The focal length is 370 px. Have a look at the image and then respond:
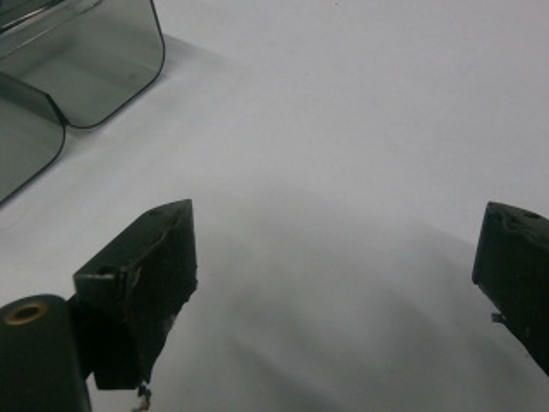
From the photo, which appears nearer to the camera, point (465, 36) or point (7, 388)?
point (7, 388)

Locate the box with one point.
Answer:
(30, 95)

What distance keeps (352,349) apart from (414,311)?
0.02 m

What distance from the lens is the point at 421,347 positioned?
0.366 feet

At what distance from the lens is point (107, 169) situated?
158mm

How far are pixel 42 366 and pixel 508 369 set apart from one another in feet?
0.39

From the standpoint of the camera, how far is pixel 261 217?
0.464ft

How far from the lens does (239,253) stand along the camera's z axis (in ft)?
0.44

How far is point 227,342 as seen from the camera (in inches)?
4.55

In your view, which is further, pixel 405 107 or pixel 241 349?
pixel 405 107

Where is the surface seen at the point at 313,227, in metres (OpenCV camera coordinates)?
(0.015, 0.008, 0.138)

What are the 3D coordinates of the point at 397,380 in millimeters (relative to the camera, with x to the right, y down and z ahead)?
(36, 51, 107)

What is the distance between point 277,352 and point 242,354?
0.034 feet

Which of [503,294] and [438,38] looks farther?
[438,38]

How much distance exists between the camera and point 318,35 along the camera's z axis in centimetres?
20.9

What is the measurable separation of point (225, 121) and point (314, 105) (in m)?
0.04

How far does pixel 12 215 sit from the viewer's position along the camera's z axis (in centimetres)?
14.6

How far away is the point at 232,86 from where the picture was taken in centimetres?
18.6
